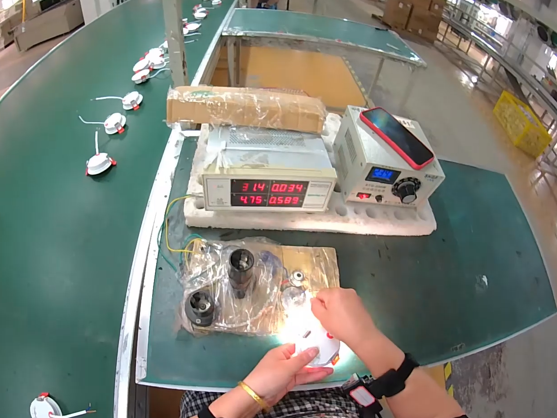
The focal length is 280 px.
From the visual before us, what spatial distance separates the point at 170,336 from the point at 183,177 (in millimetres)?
347

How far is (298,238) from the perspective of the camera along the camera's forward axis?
1.803 ft

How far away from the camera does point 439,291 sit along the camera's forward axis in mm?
507

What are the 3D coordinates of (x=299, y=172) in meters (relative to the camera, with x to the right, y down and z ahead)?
(0.033, -0.056, 0.422)

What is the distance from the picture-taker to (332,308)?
1.205ft

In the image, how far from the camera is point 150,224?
52.4 centimetres

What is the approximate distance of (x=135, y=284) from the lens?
1.481 feet

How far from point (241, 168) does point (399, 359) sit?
35.8 cm

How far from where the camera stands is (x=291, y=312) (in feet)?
1.438

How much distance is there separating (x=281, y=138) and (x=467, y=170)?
710 millimetres

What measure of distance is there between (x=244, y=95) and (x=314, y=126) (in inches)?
5.64

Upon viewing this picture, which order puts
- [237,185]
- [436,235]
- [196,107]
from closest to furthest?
[237,185] < [196,107] < [436,235]

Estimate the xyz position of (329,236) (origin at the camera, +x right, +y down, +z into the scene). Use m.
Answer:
(0.106, 0.057, 0.565)

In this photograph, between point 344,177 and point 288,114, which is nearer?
point 288,114

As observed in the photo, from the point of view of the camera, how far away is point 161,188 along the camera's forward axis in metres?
0.578

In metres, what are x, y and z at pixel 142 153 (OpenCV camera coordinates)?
(-0.360, -0.153, 0.663)

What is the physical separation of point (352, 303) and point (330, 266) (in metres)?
0.137

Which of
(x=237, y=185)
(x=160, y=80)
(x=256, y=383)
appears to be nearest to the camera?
(x=256, y=383)

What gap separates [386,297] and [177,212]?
0.452 meters

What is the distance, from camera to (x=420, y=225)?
56.7cm

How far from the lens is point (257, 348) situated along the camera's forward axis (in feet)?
1.367

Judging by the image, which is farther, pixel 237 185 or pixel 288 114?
pixel 288 114

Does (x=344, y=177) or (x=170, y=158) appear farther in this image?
(x=170, y=158)
